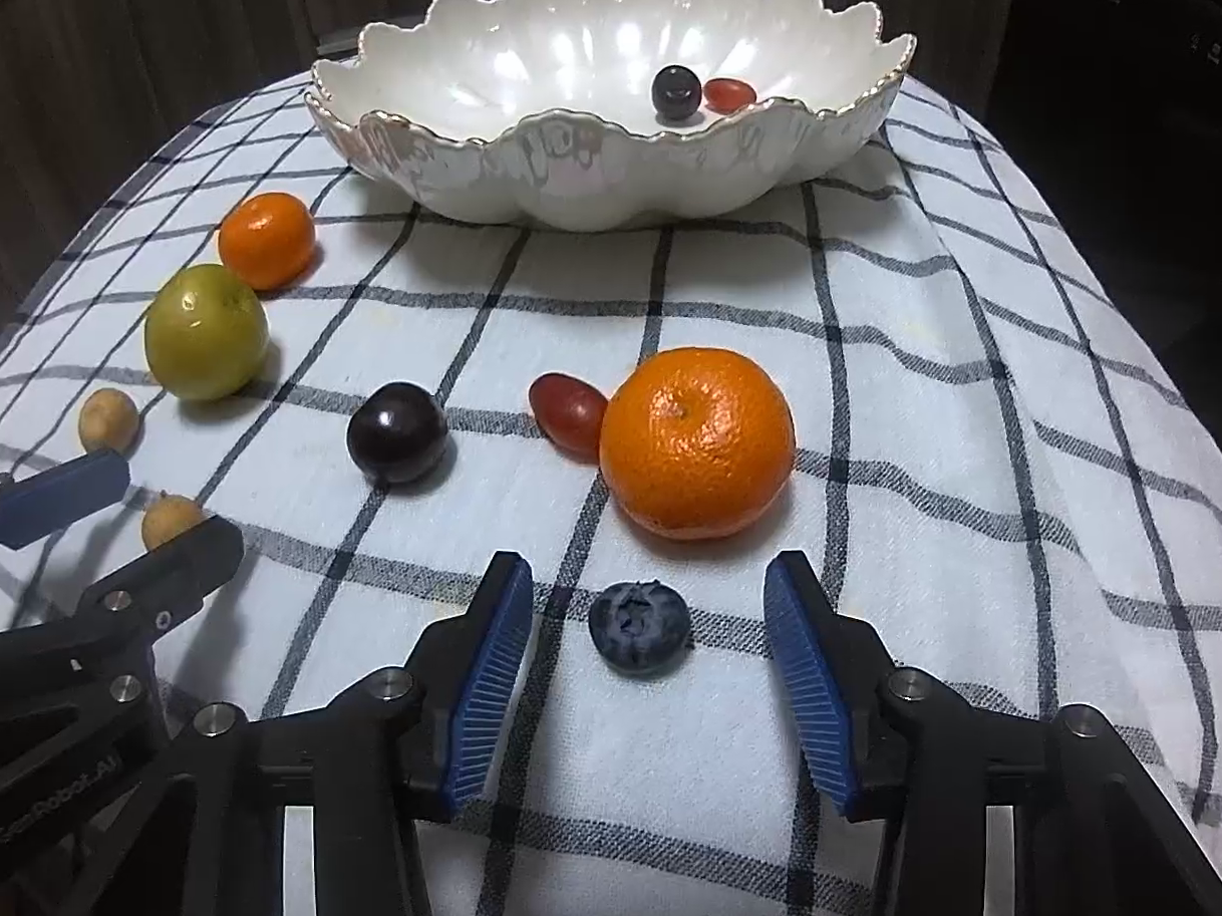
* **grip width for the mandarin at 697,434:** 45 mm
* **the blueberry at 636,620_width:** 21 mm
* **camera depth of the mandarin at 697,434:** 133 mm
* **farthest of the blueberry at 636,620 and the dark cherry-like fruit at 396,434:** the dark cherry-like fruit
